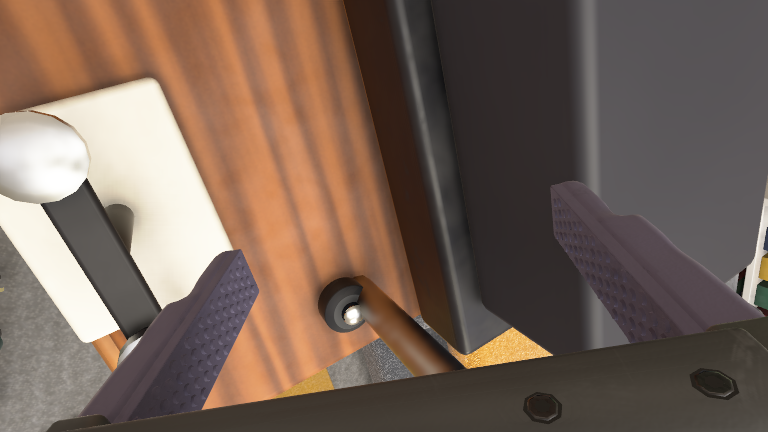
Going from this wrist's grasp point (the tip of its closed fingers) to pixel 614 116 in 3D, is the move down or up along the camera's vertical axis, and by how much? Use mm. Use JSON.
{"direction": "up", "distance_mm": 60}

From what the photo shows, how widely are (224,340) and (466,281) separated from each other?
0.872ft

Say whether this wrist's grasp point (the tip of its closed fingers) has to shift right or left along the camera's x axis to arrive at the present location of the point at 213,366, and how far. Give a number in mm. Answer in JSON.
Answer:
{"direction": "left", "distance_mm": 54}

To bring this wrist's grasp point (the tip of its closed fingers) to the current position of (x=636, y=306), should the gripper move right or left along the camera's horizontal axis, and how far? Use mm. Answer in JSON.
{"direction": "right", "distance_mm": 52}

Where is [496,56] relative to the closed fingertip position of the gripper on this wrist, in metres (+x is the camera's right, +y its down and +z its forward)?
(0.060, -0.100, 0.088)

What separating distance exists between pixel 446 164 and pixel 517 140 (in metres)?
0.077

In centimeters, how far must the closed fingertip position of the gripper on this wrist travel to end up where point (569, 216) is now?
5.9

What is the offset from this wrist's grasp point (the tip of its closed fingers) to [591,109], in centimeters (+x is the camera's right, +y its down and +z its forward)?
(9.8, -6.1, 5.4)

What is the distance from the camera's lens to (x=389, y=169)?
371 mm

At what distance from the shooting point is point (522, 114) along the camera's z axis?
0.788 feet

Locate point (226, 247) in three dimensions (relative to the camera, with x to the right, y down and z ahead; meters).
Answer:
(-0.123, 0.025, 0.329)

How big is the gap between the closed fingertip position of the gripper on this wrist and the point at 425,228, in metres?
0.204

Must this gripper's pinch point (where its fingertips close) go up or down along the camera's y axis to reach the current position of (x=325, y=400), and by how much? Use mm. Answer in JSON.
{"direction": "down", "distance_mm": 19}

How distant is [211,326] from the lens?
126 mm

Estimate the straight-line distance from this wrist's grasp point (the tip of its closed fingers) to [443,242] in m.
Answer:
0.198

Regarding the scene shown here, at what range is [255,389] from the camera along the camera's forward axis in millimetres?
390

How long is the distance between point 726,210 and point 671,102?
122 mm

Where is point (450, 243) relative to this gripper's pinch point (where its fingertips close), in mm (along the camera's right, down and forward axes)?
(51, 13, 193)

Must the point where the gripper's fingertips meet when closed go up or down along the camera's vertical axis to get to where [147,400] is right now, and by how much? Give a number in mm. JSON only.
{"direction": "down", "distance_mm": 33}

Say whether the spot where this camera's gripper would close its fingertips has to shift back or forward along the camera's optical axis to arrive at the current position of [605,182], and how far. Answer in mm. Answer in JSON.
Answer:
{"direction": "forward", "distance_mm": 72}
